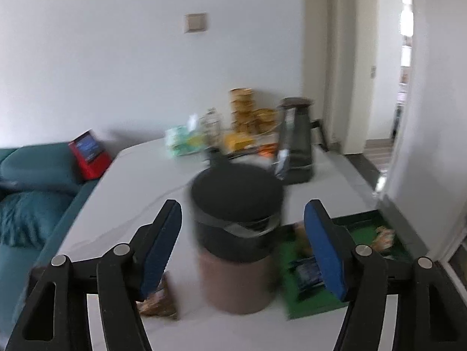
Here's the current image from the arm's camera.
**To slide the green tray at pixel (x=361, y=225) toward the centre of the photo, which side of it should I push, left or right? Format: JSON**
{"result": "right"}

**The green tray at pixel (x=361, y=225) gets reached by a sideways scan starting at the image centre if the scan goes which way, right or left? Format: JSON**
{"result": "right"}

